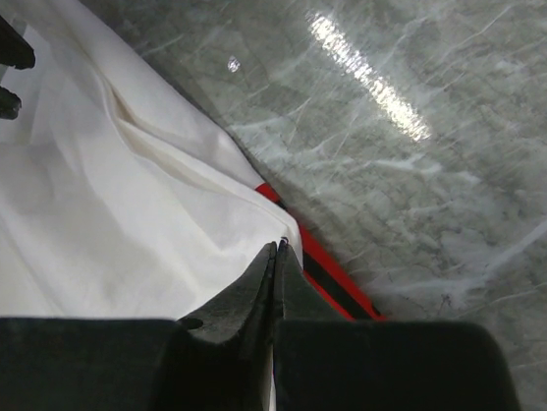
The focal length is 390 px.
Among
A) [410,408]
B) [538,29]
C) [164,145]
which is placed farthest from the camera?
[164,145]

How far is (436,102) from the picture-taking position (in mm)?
155

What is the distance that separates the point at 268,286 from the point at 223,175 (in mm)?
81

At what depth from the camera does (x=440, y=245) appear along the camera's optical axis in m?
0.160

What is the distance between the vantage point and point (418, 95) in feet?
0.516

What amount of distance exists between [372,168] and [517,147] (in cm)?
5.6

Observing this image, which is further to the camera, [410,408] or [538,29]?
[538,29]

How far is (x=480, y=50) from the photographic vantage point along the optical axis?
0.147 metres

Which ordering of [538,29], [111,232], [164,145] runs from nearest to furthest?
[538,29], [164,145], [111,232]

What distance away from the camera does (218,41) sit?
0.627ft

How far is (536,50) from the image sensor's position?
0.139 meters

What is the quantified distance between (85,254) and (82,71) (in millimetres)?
92

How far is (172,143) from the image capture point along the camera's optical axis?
0.591 feet

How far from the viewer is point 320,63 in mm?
172

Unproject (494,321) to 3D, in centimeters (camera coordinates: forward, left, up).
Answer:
(15.4, -9.1, -4.8)

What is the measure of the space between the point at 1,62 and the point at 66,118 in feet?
0.137

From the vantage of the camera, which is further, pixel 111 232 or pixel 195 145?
pixel 111 232

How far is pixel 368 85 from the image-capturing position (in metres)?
0.165

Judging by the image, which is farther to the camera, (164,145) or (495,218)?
(164,145)

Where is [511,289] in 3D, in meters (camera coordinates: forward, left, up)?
(0.151, -0.096, -0.034)

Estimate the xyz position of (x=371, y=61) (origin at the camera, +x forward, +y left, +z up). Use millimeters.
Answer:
(163, -42, 62)

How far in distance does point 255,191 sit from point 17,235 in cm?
12.4

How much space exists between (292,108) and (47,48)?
0.152 metres
